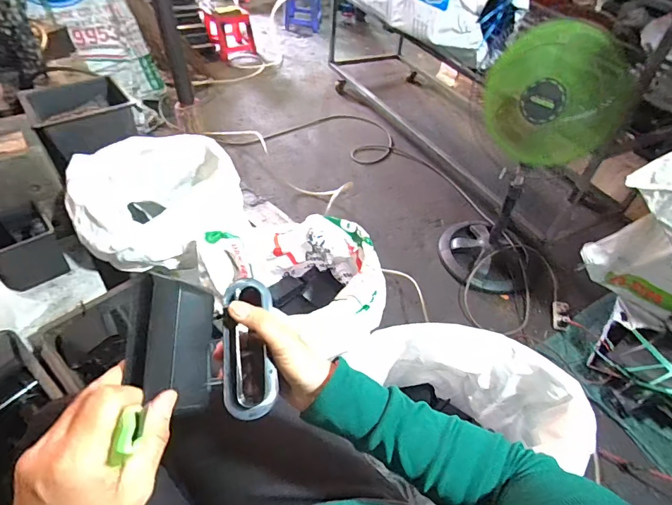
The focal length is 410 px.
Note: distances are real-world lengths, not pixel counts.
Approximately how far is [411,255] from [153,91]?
5.525 ft

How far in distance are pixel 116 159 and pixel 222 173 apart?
27.0 centimetres

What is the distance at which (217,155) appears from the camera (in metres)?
0.999

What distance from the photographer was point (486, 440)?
1.242ft

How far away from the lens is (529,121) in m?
1.069

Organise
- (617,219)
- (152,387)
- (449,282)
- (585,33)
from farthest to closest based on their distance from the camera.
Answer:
(617,219) > (449,282) > (585,33) > (152,387)

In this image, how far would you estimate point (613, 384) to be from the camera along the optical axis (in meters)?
1.235

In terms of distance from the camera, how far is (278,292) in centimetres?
116.2

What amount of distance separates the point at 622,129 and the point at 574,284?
24.53 inches

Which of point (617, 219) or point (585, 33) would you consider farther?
point (617, 219)

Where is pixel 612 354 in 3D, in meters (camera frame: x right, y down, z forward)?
(0.873, 0.321, 1.207)

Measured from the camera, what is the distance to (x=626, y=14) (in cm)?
197.8

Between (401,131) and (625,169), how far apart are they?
42.00 inches

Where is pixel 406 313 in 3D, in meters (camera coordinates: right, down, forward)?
(0.257, 0.219, 1.431)

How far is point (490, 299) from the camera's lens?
1474mm

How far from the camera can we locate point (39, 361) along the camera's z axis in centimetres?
74.0

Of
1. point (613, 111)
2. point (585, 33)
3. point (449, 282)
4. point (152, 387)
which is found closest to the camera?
point (152, 387)

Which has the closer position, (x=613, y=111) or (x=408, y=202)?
(x=613, y=111)

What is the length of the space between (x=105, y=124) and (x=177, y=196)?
0.897 feet

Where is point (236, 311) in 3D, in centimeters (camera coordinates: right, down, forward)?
(-8.8, 5.3, 36.7)

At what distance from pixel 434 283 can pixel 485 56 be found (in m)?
0.890

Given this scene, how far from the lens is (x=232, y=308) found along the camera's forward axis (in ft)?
1.205
